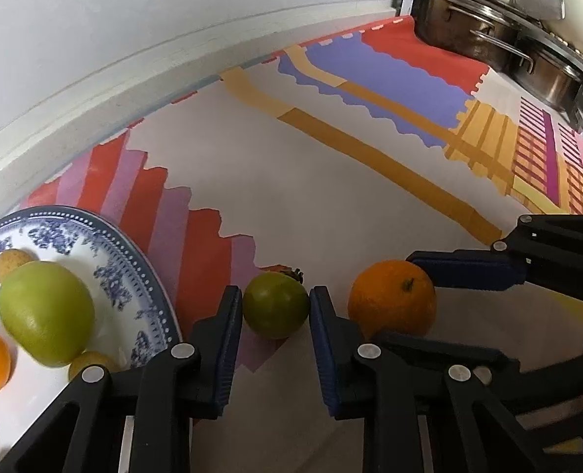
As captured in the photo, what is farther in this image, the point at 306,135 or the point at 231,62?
the point at 231,62

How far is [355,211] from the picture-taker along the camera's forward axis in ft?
0.58

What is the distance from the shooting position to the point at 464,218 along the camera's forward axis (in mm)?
180

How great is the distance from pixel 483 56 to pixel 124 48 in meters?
0.50

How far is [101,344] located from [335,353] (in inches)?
4.10

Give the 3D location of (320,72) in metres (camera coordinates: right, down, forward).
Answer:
(0.032, -0.170, 0.281)

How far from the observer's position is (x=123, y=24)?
0.15 m

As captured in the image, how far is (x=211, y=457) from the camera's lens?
3.82 inches

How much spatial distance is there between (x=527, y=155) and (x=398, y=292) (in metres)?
0.27

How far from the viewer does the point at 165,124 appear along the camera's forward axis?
0.20m

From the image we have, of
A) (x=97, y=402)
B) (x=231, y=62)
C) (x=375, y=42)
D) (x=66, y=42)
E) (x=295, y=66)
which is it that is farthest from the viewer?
(x=375, y=42)

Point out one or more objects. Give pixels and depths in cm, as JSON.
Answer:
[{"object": "white wall", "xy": [131, 7], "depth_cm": 14.6}, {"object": "blue-and-white plate", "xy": [141, 258], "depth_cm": 13.2}, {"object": "green tomato", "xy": [275, 303], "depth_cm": 11.4}, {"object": "patterned cloth", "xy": [328, 179], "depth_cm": 19.1}, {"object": "big green apple", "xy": [45, 312], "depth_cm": 8.6}]

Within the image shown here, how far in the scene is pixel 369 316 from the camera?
112 millimetres

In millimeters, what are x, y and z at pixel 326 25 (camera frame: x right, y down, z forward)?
(47, -257, 305)

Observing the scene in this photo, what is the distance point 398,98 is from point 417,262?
206 mm

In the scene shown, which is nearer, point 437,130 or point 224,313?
point 224,313

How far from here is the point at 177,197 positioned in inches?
6.85

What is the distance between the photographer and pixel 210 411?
2.56 inches
